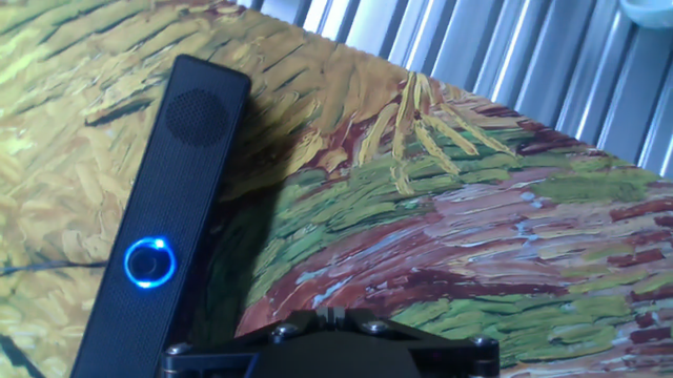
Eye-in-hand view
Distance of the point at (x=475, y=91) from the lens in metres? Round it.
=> About 0.42 m
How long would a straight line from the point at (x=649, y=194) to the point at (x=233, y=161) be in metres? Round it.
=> About 0.36 m
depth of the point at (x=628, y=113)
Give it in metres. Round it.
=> About 0.42 m
